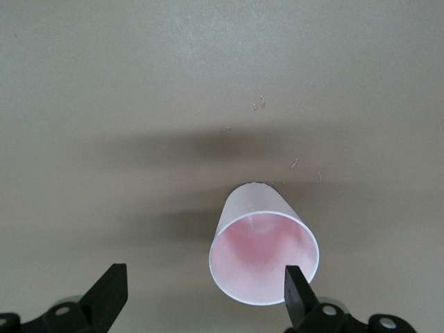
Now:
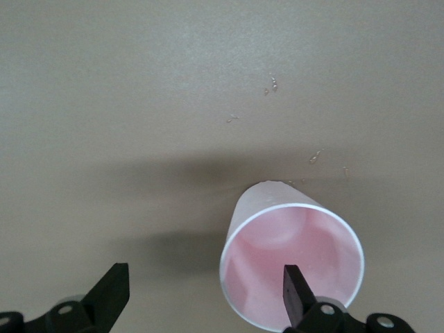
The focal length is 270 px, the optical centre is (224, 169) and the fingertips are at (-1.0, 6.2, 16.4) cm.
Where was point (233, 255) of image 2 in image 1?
[221, 245]
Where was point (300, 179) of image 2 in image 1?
[281, 181]
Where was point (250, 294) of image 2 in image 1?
[233, 275]
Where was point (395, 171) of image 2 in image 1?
[359, 179]
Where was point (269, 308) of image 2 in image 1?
[247, 286]
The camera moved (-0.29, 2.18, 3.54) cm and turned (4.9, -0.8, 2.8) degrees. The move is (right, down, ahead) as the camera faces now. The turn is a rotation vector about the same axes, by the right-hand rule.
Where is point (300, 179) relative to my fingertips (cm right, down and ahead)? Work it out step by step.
Match in image 1: (281, 181)
Lens distortion: small
Corrected for the turn = (281, 181) rotated by (-4.9, 0.8, -2.8) degrees = (286, 201)
Parallax in y = 201 - 179 = 22 px
Pixels from centre = 201 - 169 = 32 px
Depth = (focal length · move down - pixels from centre · move ahead) / parallax = (270 · 2.18 - 32 · 3.54) / 22 = (588.6 - 113.28) / 22 = 475.32 / 22 = 21.6 cm
Right of the camera = (x - centre x) · depth / focal length = (300 - 224) · 21.6 / 270 = 6.1 cm
Down from the camera = (y - centre y) · depth / focal length = (179 - 169) · 21.6 / 270 = 0.8 cm
From the fingertips = (right, down, depth) - fingertips = (6.1, 0.8, 21.6) - (-1.0, 6.2, 16.4) = (7.1, -5.4, 5.2) cm
Between the fingers? no
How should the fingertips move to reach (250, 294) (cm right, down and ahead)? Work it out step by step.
Match in image 1: (233, 275)
Lens distortion: small
Corrected for the turn = (233, 275) rotated by (-4.9, 0.8, -2.8) degrees = (243, 302)
Parallax in y = 302 - 294 = 8 px, too small to triangulate
Depth ≈ 16.4 cm
Right of the camera = (x - centre x) · depth / focal length = (250 - 224) · 16.4 / 270 = 1.6 cm
Down from the camera = (y - centre y) · depth / focal length = (294 - 169) · 16.4 / 270 = 7.6 cm
From the fingertips = (right, down, depth) - fingertips = (1.6, 7.6, 16.4) - (-1.0, 6.2, 16.4) = (2.6, 1.4, 0.0) cm
Between the fingers? maybe
